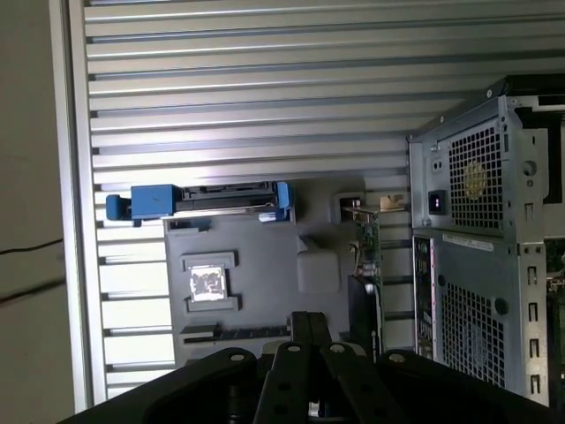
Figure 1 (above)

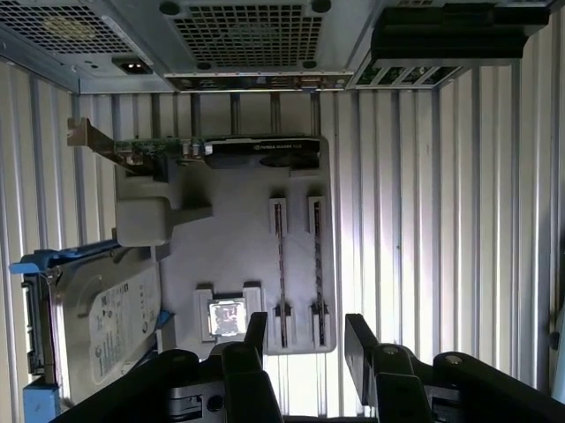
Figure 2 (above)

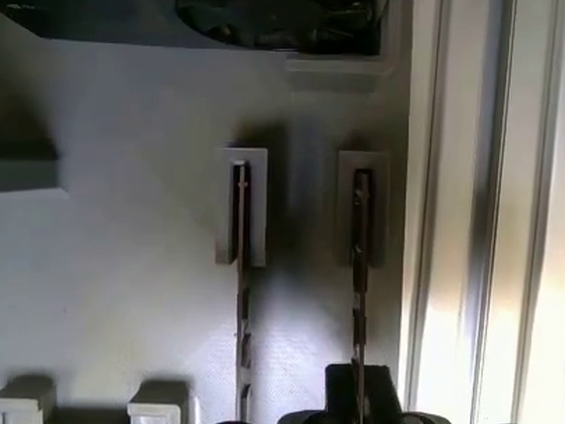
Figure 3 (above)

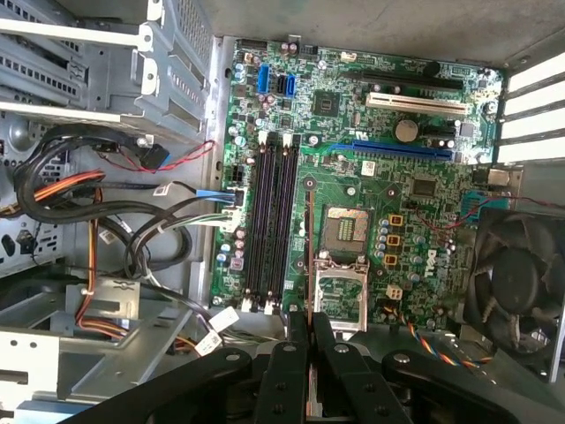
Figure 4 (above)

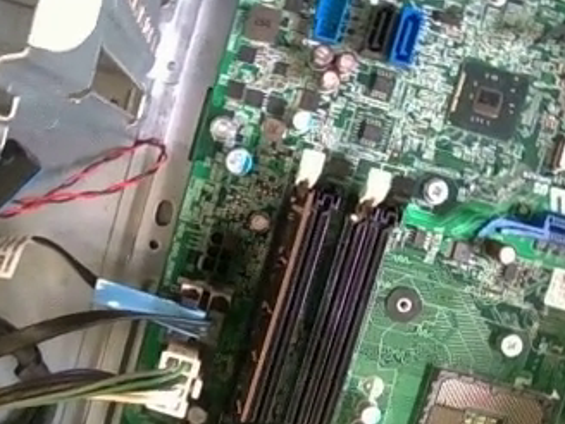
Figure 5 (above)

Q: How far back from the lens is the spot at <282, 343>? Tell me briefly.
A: Roughly 8.7 in from the viewpoint.
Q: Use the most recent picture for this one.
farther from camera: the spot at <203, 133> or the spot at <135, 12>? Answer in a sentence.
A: That's the spot at <203, 133>.
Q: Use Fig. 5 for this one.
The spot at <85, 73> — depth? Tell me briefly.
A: Approximately 4.2 in.
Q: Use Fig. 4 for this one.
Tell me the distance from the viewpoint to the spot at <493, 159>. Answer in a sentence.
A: The spot at <493, 159> sits about 12.5 in away.
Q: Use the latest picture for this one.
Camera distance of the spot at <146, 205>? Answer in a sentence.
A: It's 9.0 in away.
